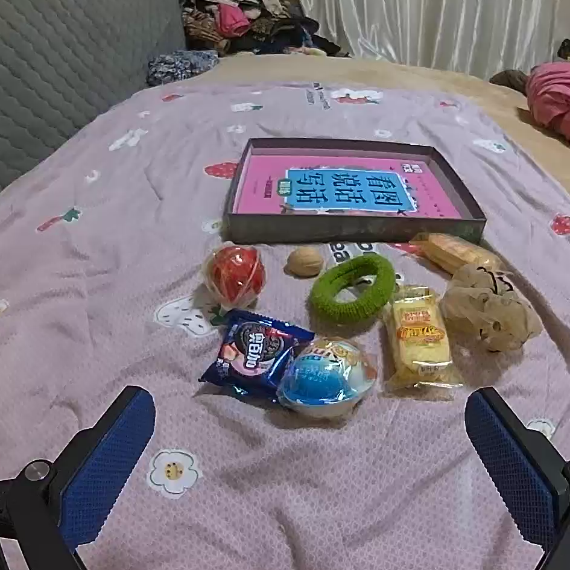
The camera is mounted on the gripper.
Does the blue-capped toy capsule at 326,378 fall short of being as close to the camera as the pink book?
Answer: no
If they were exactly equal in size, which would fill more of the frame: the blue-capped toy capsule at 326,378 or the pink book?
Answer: the blue-capped toy capsule
